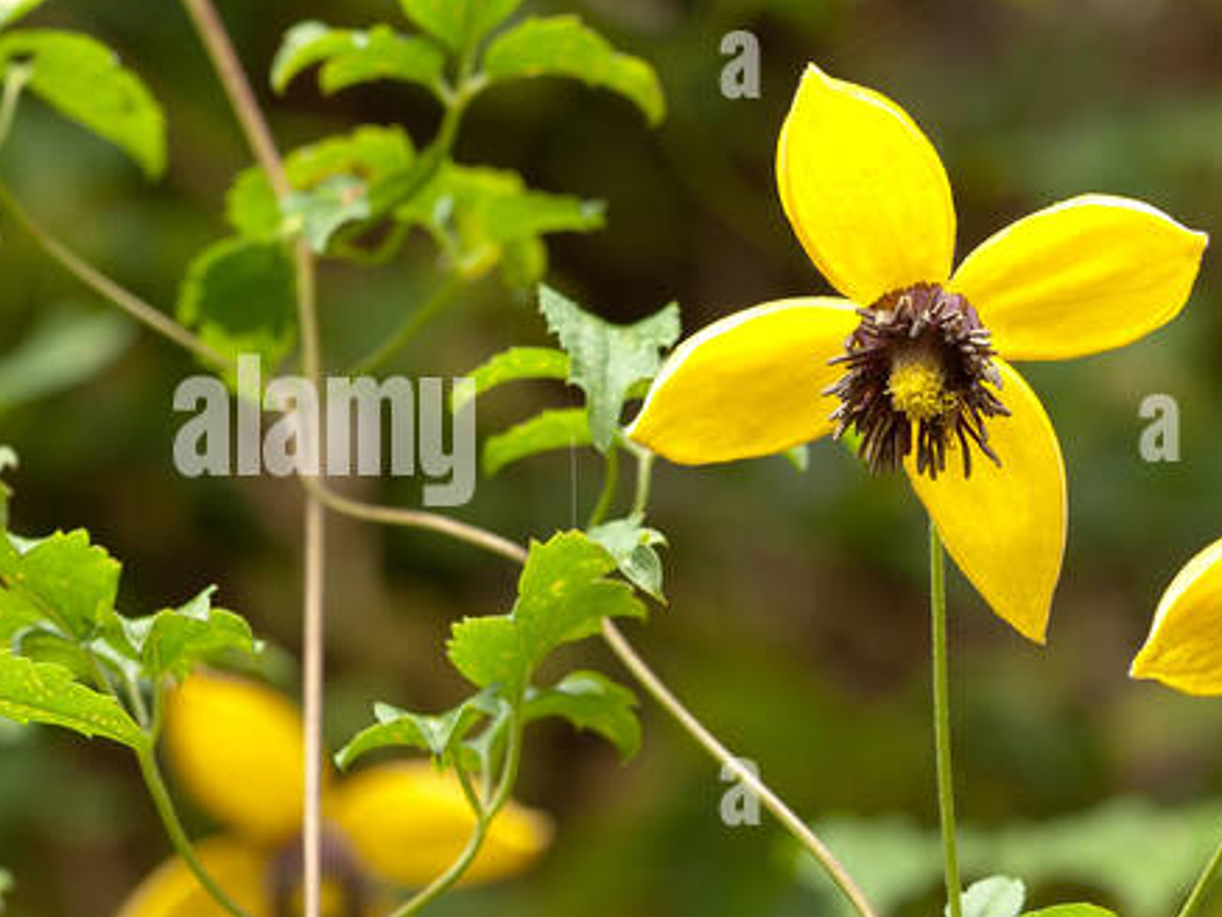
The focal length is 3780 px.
[request] For this image, determine the depth of the yellow clematis flower near (926, 339).
A: 5.2 cm
B: 19.0 cm
C: 36.1 cm
D: 9.9 cm
[reply] C
